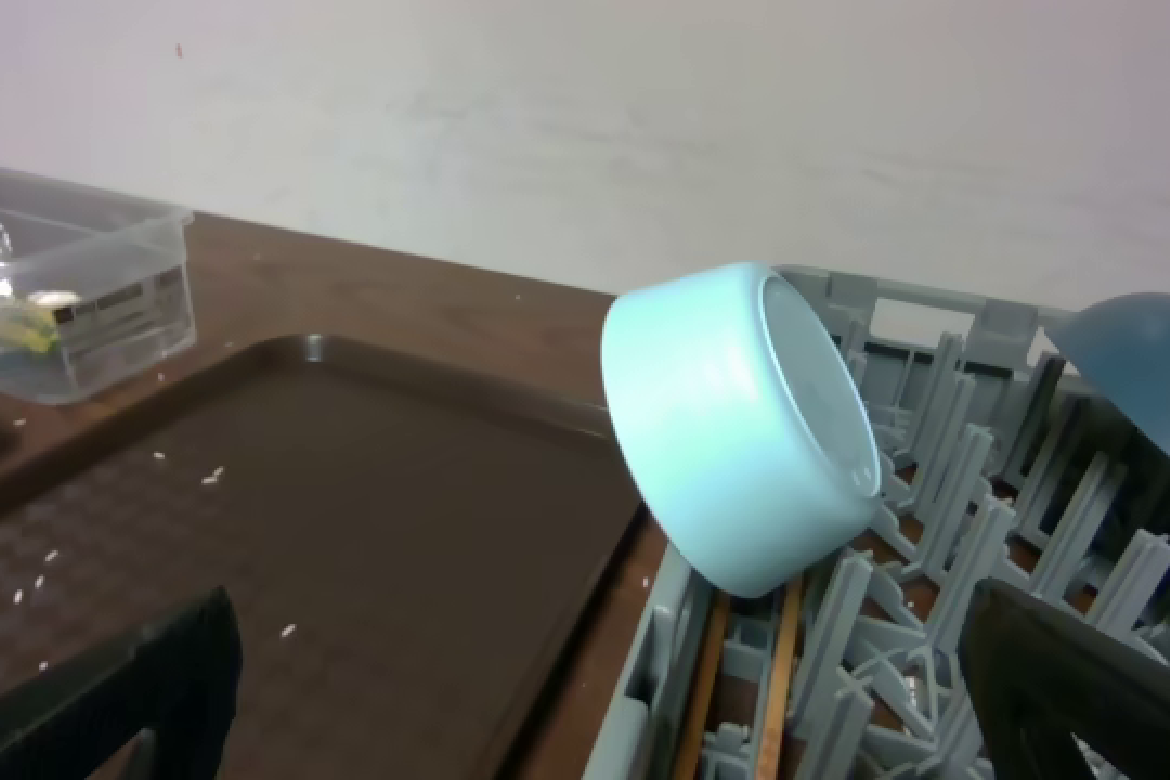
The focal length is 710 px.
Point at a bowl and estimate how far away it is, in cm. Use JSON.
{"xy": [752, 434], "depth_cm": 20.0}
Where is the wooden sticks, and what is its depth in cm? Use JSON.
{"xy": [781, 685], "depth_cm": 26.6}
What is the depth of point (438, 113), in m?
0.629
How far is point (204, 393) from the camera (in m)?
0.450
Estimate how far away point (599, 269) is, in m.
0.642
